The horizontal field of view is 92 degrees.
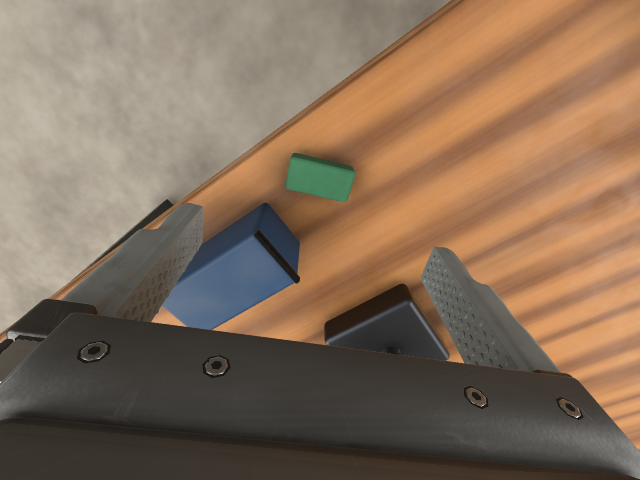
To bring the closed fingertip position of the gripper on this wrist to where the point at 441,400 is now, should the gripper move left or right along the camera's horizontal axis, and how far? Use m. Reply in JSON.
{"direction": "right", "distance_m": 0.023}

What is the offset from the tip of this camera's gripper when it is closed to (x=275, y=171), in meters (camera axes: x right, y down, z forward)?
(-0.035, -0.057, 0.095)

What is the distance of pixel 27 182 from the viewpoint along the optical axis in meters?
1.115

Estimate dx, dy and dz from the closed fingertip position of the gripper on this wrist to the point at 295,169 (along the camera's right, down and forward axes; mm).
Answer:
(-18, -54, 76)

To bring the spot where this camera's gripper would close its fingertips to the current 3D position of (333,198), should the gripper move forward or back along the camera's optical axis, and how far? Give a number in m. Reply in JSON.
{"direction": "forward", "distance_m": 0.088}

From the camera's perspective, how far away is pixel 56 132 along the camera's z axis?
103.6cm

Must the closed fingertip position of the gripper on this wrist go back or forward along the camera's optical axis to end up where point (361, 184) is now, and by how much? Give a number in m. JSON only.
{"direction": "forward", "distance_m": 0.101}

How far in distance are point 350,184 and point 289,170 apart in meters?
0.047

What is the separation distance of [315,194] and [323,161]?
2.5 centimetres

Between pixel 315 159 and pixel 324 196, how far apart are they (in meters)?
0.028

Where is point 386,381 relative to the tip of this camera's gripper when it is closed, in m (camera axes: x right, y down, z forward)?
(0.013, 0.025, -0.092)

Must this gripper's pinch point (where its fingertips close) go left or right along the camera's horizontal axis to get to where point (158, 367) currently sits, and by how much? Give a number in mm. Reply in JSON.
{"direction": "left", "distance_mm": 28}

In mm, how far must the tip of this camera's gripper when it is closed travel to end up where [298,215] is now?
117

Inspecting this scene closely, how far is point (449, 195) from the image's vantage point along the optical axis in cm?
26.0

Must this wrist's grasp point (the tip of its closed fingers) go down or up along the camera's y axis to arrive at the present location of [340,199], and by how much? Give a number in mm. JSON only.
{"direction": "up", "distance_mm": 33}

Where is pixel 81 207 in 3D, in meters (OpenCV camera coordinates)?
(-0.890, -0.121, 1.164)

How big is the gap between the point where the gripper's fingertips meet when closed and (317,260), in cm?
13.7

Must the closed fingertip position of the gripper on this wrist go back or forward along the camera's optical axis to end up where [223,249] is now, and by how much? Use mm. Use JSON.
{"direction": "forward", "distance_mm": 66}

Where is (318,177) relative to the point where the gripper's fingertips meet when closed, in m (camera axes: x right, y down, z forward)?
(-0.001, -0.049, 0.080)

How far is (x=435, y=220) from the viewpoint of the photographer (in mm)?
271
